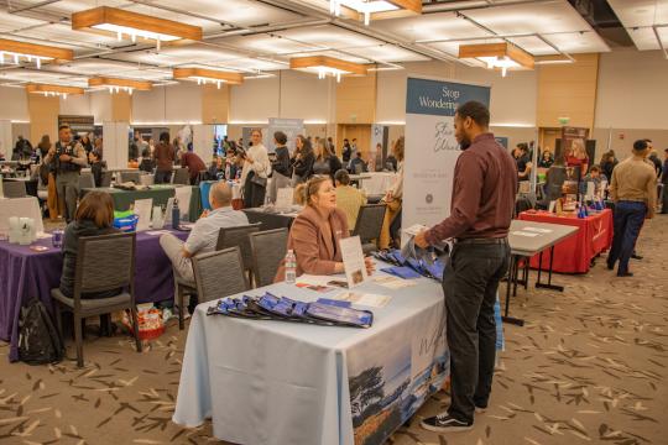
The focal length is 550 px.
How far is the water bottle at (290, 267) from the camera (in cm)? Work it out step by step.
Opposite edges: (290, 249), (290, 282)
True size: about 17.8 cm
Apparent size = 282 - 249 = 33 px
Depth = focal length * true size / apparent size = 550 * 17.8 / 33 = 296.7 cm
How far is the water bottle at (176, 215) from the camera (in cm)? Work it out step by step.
Opposite edges: (176, 198), (176, 229)
True size: about 28.2 cm
Apparent size = 229 - 198 = 31 px
Depth = focal length * true size / apparent size = 550 * 28.2 / 31 = 500.3 cm
